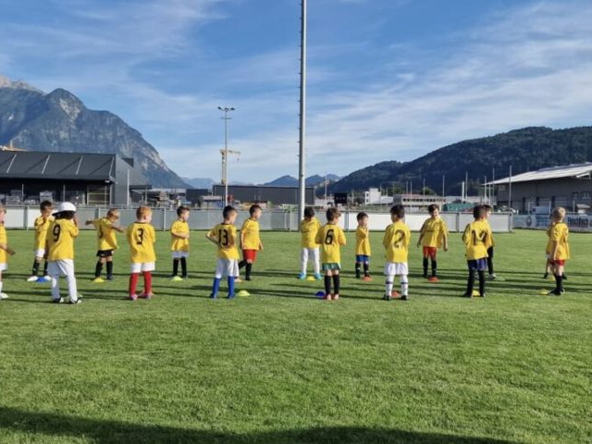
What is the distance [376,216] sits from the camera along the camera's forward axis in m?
38.7

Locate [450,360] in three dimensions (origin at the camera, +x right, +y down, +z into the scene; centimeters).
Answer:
(155, 139, 528)

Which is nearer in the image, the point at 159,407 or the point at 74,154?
the point at 159,407

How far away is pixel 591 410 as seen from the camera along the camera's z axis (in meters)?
4.01

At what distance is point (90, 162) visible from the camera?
2355 inches

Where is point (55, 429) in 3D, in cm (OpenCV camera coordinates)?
(-164, 142, 362)

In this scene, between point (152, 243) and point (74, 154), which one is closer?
point (152, 243)

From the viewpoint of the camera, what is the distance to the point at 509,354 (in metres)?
5.49

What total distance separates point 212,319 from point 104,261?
6086 millimetres

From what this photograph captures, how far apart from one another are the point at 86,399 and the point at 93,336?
221 centimetres

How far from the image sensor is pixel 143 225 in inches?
366

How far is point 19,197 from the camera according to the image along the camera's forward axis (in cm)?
5594

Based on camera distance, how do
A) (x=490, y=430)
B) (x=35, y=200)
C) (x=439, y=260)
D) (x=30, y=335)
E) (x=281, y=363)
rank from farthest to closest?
1. (x=35, y=200)
2. (x=439, y=260)
3. (x=30, y=335)
4. (x=281, y=363)
5. (x=490, y=430)

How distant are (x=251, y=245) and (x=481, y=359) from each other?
737 cm

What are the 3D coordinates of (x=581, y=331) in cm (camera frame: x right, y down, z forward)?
(361, 139, 662)

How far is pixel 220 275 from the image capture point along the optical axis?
30.7 feet

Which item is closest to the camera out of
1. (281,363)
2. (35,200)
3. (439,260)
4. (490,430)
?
(490,430)

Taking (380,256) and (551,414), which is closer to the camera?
(551,414)

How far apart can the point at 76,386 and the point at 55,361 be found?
89cm

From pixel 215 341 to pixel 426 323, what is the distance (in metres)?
2.88

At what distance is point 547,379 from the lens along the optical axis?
471 centimetres

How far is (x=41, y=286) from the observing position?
35.3 feet

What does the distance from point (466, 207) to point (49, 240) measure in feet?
169
